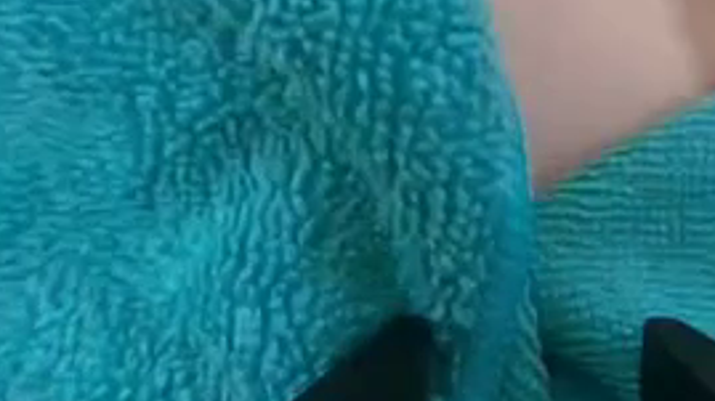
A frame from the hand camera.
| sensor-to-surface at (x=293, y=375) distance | 12.0cm |
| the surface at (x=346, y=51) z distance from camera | 11.6cm |
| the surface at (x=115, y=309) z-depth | 12.7cm |
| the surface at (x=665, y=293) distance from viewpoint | 12.0cm |
